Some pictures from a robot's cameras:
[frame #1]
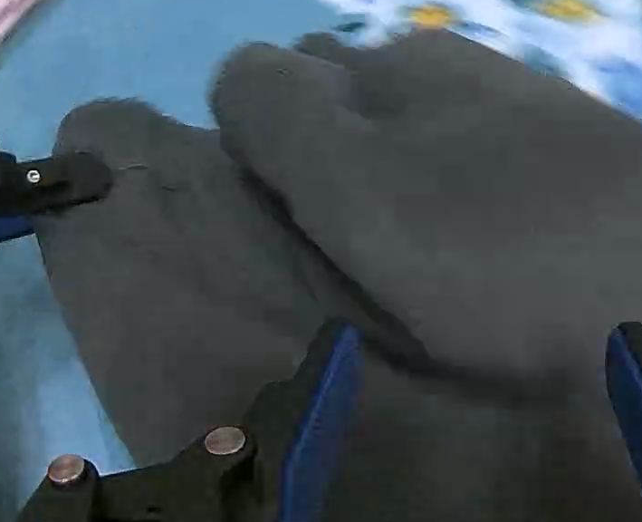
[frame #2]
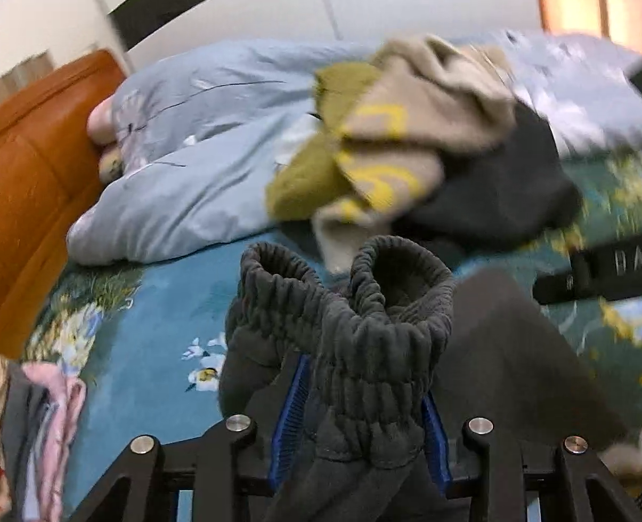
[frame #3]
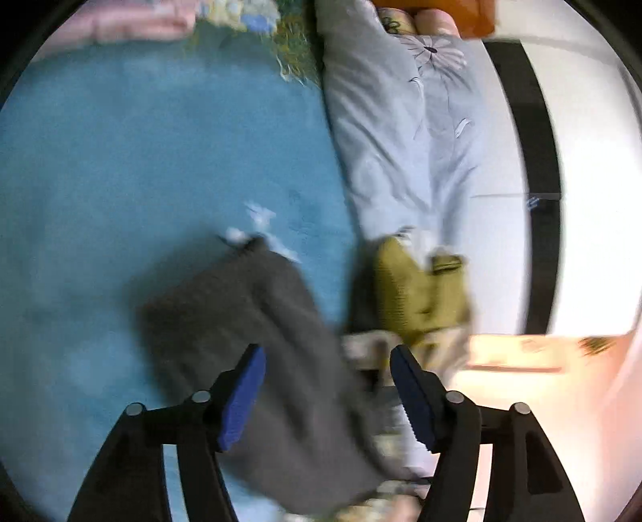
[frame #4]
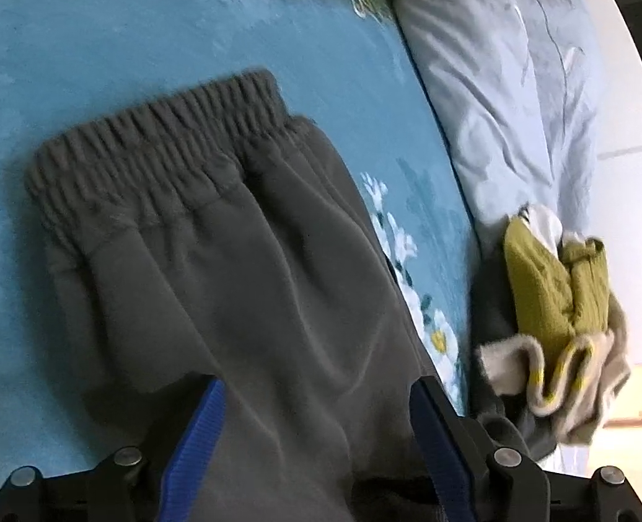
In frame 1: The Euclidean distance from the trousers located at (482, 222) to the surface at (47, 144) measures 284 millimetres.
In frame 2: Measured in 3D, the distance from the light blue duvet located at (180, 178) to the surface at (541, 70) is 735 millimetres.
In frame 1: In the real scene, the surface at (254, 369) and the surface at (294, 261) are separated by 40 millimetres, point to point.
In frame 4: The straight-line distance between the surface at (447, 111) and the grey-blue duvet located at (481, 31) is 125 millimetres.
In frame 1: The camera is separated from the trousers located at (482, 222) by 162 millimetres.
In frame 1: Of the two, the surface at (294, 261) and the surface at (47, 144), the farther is the surface at (47, 144).
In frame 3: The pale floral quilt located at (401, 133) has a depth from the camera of 356 millimetres.
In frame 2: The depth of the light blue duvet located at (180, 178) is 516 millimetres.
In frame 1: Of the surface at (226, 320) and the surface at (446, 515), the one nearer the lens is the surface at (446, 515).
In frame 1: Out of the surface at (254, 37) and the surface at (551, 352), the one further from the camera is the surface at (254, 37).
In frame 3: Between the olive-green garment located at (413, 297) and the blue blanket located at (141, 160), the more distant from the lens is the olive-green garment.
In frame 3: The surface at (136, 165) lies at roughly 136 millimetres from the camera.
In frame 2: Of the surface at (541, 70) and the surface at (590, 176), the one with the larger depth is the surface at (541, 70).
